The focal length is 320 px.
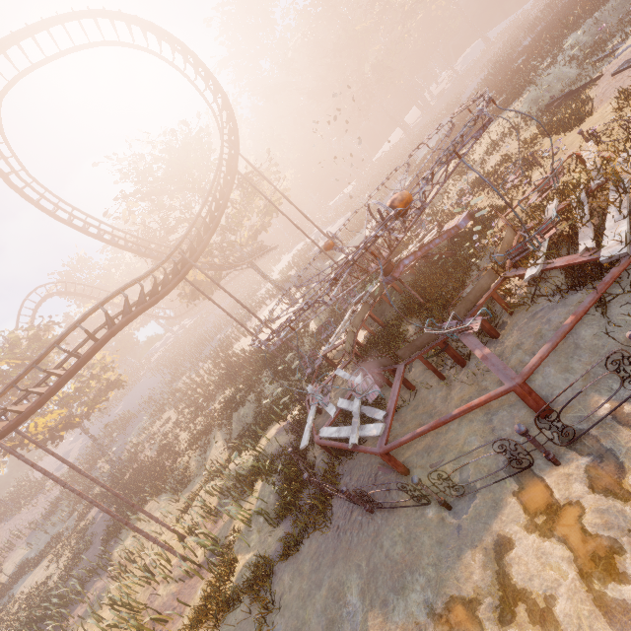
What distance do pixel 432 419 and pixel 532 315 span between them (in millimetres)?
3480

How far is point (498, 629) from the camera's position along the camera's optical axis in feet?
13.5

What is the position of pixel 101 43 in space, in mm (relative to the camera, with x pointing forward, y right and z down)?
(19141, -13010, -16479)

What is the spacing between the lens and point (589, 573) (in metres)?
3.82

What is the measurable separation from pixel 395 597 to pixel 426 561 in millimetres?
802

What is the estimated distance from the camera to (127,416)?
1736 inches

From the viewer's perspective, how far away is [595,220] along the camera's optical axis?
25.8 ft

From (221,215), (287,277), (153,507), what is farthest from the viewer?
(287,277)

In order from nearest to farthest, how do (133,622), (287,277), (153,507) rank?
(133,622) < (153,507) < (287,277)

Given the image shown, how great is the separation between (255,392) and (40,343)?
21.4m

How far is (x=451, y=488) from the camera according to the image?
6.03 m

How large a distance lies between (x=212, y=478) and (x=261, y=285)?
139 ft

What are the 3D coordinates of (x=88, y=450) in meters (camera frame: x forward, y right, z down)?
(40.19, -28.95, 17.14)

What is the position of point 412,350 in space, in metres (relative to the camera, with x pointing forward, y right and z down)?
(8.48, 2.61, 0.94)

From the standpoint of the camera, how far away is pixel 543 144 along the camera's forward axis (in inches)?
530

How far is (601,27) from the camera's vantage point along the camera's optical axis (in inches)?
682

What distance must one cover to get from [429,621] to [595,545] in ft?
8.61

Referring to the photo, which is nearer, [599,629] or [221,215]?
[599,629]

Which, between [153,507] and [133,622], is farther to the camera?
[153,507]

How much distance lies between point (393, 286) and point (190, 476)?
58.6 ft

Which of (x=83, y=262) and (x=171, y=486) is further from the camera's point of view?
(x=83, y=262)

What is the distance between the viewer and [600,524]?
403 cm

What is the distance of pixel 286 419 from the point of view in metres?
15.7
